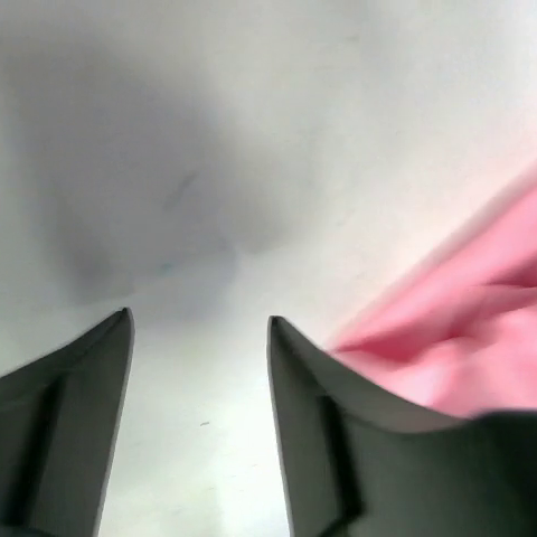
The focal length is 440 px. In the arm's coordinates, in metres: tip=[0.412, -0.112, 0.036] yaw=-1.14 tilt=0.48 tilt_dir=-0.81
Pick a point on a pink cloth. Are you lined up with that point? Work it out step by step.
Pink cloth: pixel (512, 271)
Where the gripper would land: (172, 278)
Error right in the image ≈ 0.199 m
Error up in the image ≈ -0.053 m
Image right, in the arm's axes = (cos(yaw), sin(yaw)) = (cos(-1.14), sin(-1.14)) = (0.418, -0.909)
Image up, in the arm's axes = (-sin(yaw), cos(yaw)) = (0.909, 0.418)
Move = error right × image right + error up × image up = 0.199 × (0.418, -0.909) + (-0.053) × (0.909, 0.418) = (0.035, -0.203) m
Target = tip + move = (0.412, -0.112) + (0.035, -0.203) = (0.447, -0.315) m
Distance to move = √(0.035² + (-0.203)²) = 0.206 m
Lined up (within 0.02 m)? 0.206 ≥ 0.02, so no
